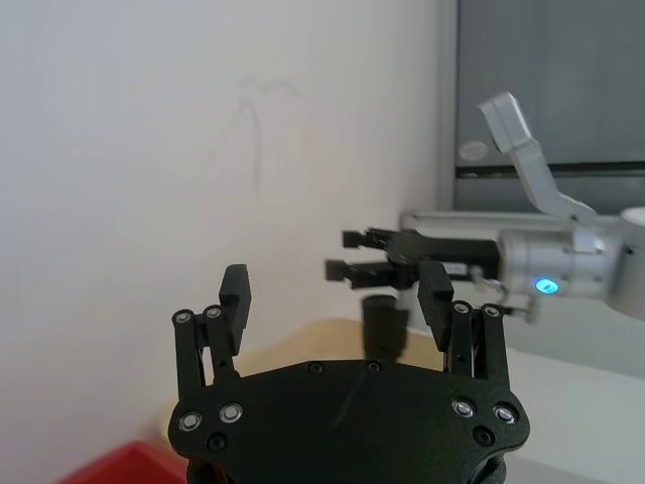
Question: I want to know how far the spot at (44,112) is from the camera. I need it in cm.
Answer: 31.1 centimetres

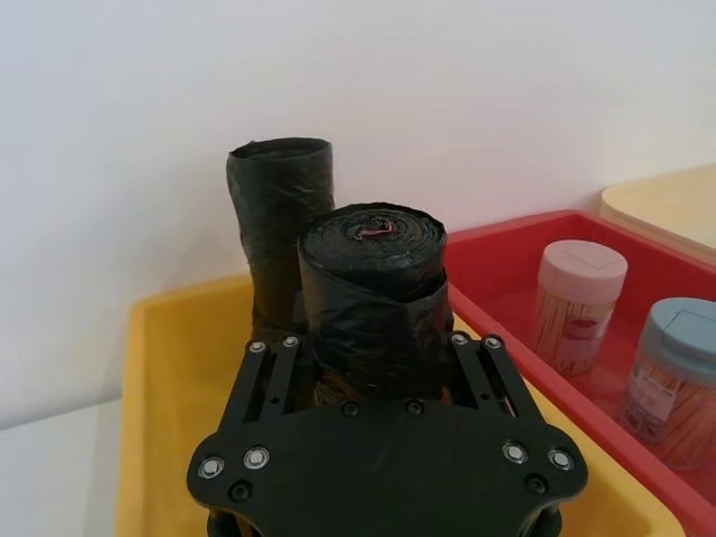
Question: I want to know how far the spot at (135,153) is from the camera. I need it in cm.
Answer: 24.6 centimetres

